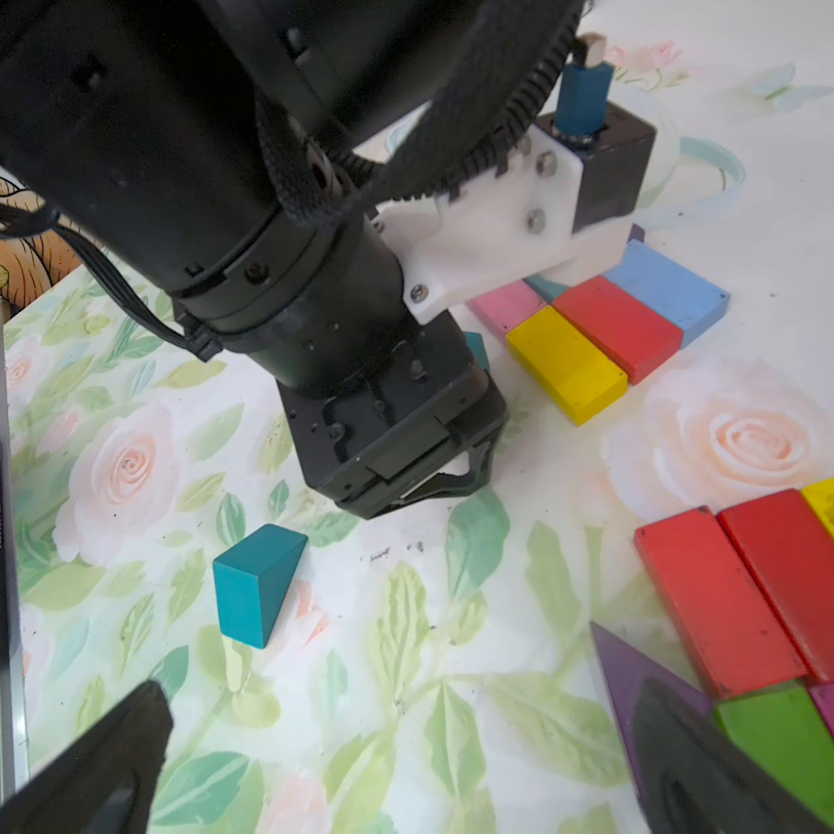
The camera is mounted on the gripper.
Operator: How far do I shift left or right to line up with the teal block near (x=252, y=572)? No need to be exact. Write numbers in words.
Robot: Three inches left
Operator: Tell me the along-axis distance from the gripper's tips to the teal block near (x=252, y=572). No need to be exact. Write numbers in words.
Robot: Four inches
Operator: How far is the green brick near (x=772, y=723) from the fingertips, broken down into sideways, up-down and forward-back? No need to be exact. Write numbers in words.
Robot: Five inches right; two inches down; one inch forward
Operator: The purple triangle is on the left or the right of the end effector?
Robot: Right
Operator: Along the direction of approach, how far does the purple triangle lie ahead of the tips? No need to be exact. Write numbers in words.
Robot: Two inches
